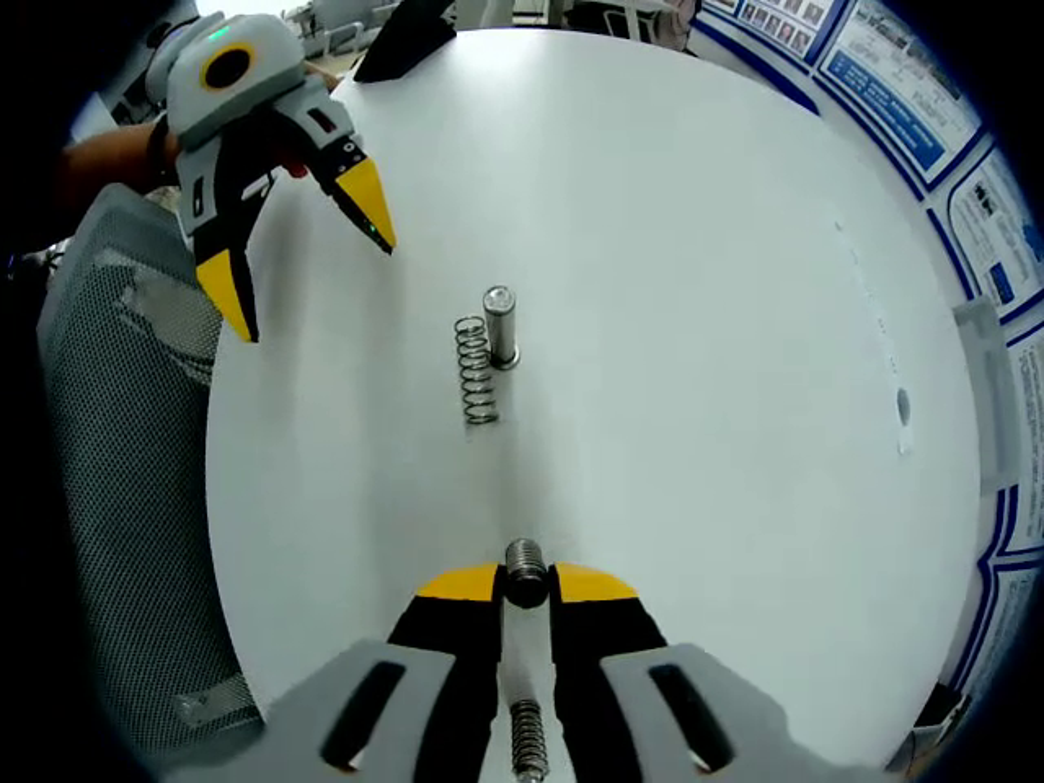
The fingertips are 3 cm off the table.
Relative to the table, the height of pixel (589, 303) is 0 cm.
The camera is 16 cm above the table.
